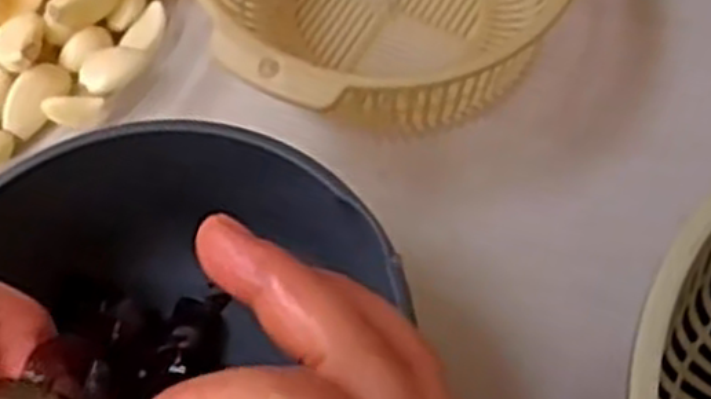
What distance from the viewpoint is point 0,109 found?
1.328ft

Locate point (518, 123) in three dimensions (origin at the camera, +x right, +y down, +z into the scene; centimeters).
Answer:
(6.7, -3.1, 40.5)

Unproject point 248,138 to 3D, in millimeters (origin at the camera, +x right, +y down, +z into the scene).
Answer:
(-35, -20, 334)

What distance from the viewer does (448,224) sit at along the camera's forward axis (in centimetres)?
38.7

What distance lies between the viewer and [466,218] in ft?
1.27

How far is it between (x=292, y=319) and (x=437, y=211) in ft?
0.53

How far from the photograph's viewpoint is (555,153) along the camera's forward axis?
39.6 centimetres

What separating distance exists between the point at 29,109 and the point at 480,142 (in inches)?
7.05

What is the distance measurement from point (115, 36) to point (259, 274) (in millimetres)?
216

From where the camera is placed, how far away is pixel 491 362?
360 mm

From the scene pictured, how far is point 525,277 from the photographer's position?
37.1 cm

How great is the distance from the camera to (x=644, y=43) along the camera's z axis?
41.8 cm

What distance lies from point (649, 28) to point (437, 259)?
141 millimetres

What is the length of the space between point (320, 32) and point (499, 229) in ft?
0.38

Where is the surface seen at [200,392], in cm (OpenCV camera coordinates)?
(-3.2, 4.0, 21.9)

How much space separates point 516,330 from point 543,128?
8.8 centimetres

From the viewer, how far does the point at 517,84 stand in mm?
413

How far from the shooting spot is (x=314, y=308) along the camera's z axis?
0.24 metres
